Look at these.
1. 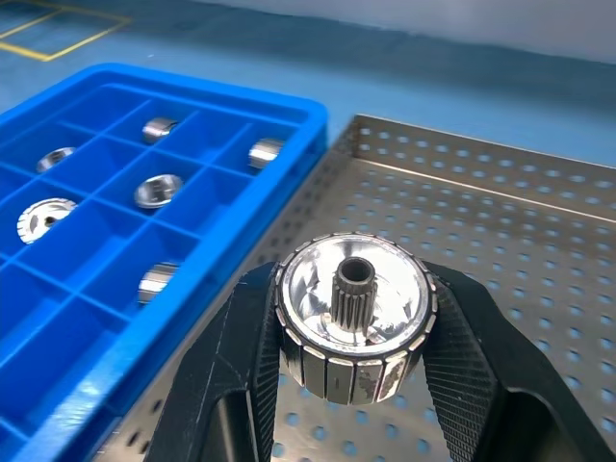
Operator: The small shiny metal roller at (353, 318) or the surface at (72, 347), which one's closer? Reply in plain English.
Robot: The small shiny metal roller at (353, 318) is closer to the camera.
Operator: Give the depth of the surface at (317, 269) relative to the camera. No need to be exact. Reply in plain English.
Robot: The surface at (317, 269) sits about 9 cm away.
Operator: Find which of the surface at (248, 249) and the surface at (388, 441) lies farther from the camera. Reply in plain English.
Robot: The surface at (248, 249) lies farther out.
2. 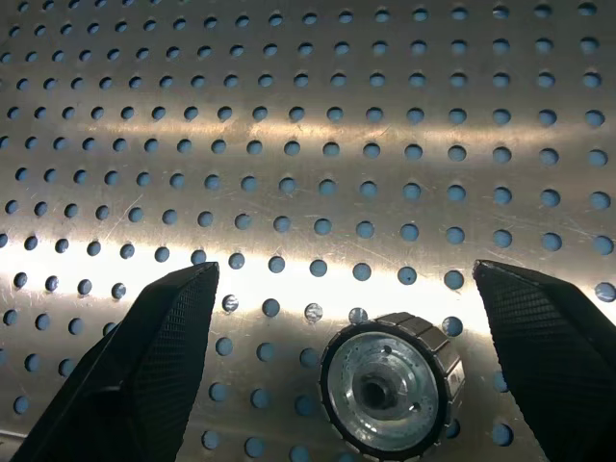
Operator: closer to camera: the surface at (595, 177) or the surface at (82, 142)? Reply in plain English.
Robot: The closer one is the surface at (595, 177).
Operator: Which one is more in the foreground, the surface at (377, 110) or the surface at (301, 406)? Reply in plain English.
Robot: The surface at (301, 406).
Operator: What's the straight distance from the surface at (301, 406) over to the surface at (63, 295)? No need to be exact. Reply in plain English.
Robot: Roughly 13 cm.
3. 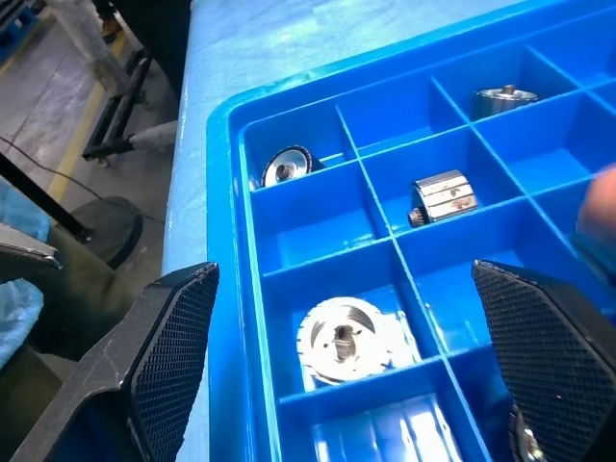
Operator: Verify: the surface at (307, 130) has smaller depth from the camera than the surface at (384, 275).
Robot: No
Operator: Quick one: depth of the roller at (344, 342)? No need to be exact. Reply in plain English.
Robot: The roller at (344, 342) sits about 16 cm away.
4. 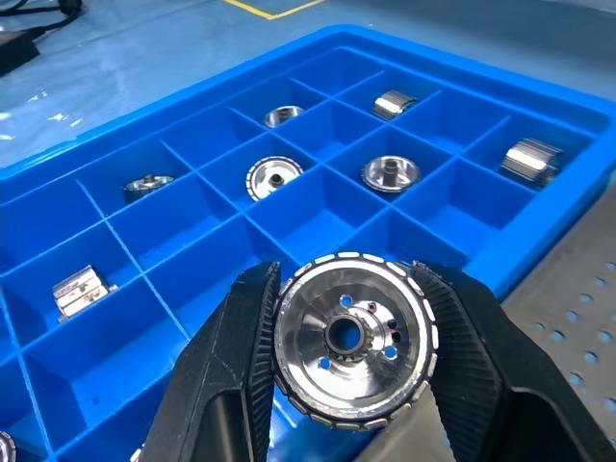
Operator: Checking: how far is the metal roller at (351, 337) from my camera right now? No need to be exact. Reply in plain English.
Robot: I'd estimate 8 cm.
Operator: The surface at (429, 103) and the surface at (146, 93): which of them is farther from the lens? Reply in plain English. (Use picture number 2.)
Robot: The surface at (146, 93) is the more distant one.
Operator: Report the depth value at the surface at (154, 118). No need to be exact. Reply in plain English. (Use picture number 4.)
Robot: The surface at (154, 118) sits about 24 cm away.
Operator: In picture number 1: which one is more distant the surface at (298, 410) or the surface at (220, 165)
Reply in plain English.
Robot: The surface at (220, 165), I'd say.
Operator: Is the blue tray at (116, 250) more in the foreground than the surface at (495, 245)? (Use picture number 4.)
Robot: No
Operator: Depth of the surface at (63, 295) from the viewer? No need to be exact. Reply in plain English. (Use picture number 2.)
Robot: Its depth is about 18 cm.
